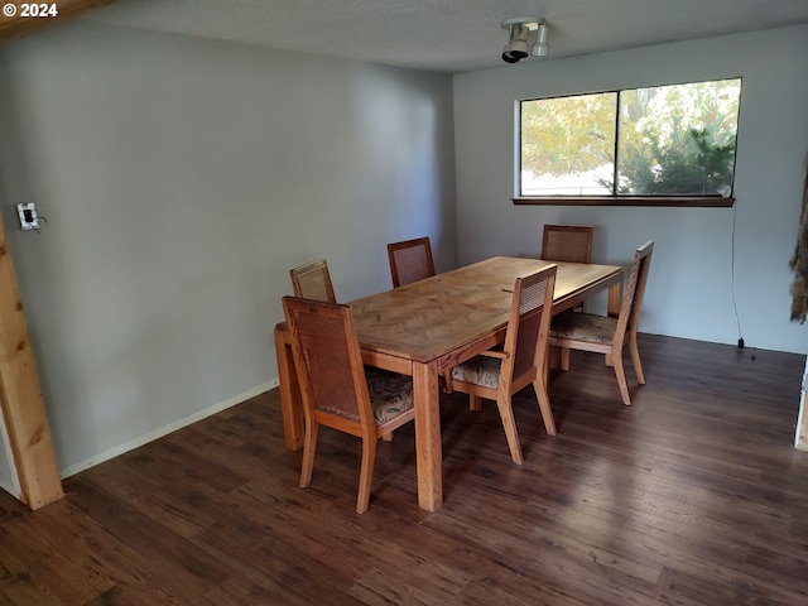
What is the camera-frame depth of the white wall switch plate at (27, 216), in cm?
246.4
